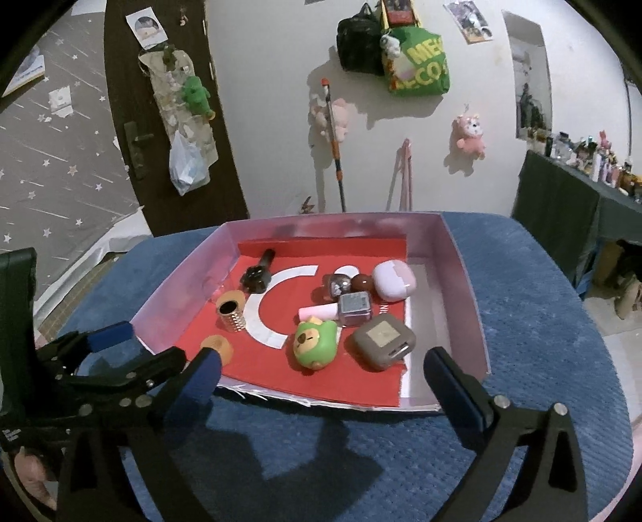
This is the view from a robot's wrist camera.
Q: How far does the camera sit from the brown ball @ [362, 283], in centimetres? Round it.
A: 27
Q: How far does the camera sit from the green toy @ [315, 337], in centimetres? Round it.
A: 20
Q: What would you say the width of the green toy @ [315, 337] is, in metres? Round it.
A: 0.04
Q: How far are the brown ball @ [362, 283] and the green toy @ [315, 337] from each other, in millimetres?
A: 92
